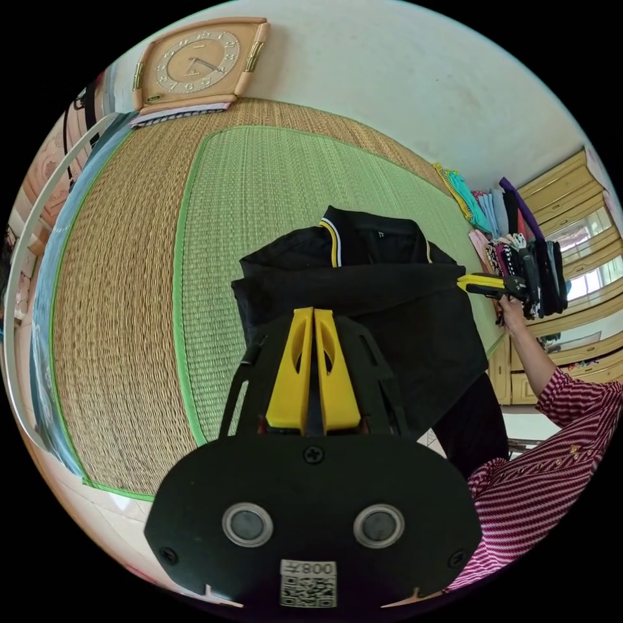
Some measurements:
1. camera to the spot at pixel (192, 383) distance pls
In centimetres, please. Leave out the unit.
14.4
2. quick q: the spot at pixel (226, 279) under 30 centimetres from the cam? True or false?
true
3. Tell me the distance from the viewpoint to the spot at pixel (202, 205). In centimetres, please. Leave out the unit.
17.8
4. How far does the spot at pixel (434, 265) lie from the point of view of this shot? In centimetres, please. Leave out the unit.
27.7
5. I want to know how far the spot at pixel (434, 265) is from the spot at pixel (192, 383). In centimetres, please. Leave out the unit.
39.2
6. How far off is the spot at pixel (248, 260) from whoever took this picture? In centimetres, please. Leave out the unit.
18.6
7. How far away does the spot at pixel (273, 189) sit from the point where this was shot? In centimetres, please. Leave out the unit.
22.1
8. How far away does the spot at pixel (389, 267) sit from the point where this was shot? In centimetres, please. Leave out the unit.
23.3
